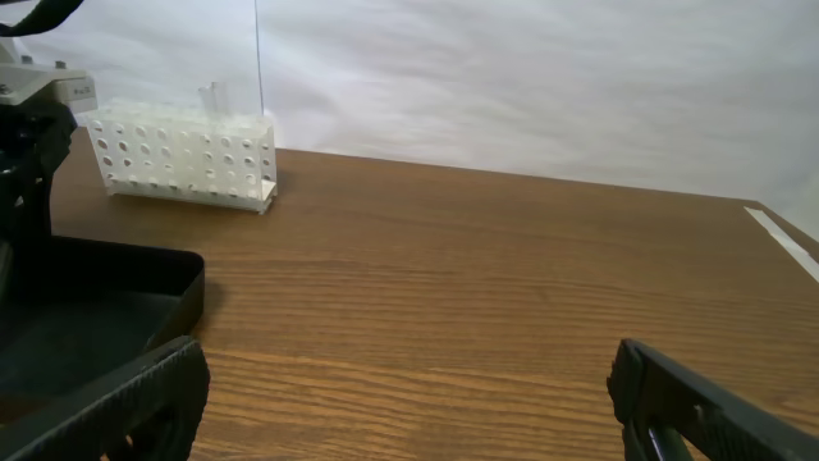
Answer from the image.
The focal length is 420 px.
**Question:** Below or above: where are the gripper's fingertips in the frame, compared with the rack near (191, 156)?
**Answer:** In the frame, the gripper's fingertips are below the rack near (191, 156).

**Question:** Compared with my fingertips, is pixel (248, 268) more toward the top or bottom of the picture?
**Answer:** Pixel (248, 268) is nearer the top of the picture than the fingertips.

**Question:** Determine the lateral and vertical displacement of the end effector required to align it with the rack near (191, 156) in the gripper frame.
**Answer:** The gripper should go 9.2 inches left and 2.4 inches down.

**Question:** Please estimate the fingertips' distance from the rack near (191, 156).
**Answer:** I'd put it at 16.5 inches.

